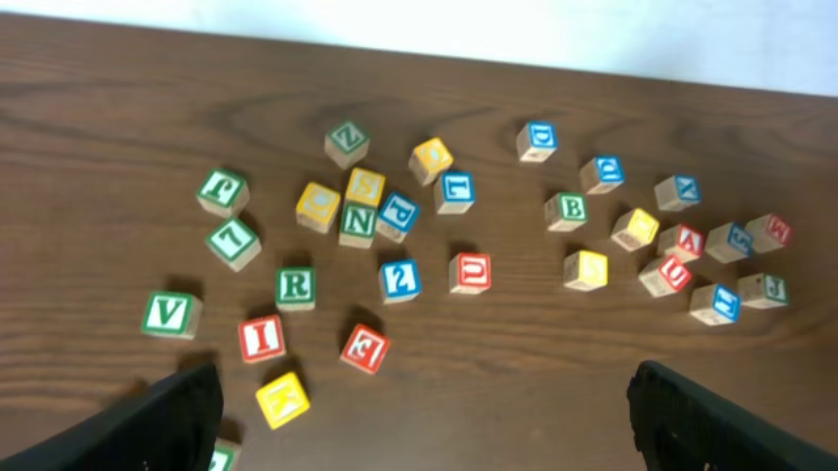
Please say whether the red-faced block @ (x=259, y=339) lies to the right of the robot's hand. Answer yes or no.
no
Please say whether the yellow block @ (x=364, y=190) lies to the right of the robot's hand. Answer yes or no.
no
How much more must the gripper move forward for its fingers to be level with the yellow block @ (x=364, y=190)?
11.4 inches
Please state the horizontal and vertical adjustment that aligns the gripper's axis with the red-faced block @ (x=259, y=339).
left 4.8 inches, then down 5.5 inches
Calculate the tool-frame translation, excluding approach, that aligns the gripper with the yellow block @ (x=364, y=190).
left 2.0 inches, then down 2.3 inches
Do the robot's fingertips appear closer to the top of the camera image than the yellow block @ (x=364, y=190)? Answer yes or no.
no
